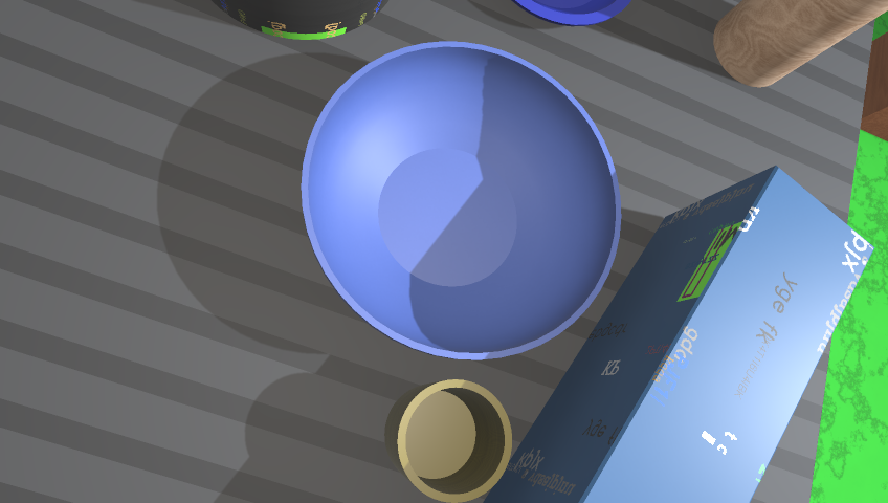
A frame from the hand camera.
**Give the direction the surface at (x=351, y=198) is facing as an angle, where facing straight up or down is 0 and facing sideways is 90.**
32 deg

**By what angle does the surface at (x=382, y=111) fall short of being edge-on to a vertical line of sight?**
49 deg

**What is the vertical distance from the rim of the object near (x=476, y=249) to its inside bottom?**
3 centimeters

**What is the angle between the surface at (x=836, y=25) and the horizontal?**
90 deg

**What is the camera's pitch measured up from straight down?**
18 deg

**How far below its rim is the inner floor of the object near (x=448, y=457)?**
3 centimeters

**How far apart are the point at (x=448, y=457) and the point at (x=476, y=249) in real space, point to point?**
7 centimeters

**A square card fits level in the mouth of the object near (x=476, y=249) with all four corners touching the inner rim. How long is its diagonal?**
10 centimeters

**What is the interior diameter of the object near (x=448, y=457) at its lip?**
3 centimeters

